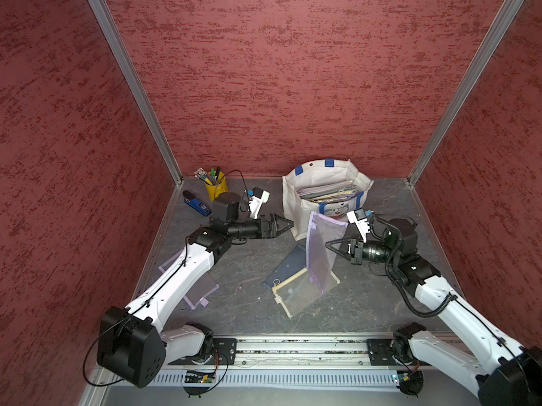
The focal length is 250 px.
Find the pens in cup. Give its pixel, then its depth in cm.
(210, 178), 105.0 cm
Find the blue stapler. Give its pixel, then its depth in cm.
(189, 198), 109.1 cm
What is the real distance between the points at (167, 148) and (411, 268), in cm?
106.7
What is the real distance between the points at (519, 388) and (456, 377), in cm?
16.4
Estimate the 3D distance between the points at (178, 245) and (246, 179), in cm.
43.8
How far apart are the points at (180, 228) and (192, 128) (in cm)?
43.1
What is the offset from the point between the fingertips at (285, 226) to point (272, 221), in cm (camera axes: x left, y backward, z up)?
3.5, 9.2, 2.1
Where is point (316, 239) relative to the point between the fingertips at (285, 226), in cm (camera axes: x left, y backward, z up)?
-9.4, -0.1, -4.0
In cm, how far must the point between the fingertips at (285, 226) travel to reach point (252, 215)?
11.1
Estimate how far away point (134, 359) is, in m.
0.396
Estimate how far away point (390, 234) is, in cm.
58.6
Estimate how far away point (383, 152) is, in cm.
114.5
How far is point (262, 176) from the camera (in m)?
1.264
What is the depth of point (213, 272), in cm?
92.3
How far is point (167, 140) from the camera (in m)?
1.099
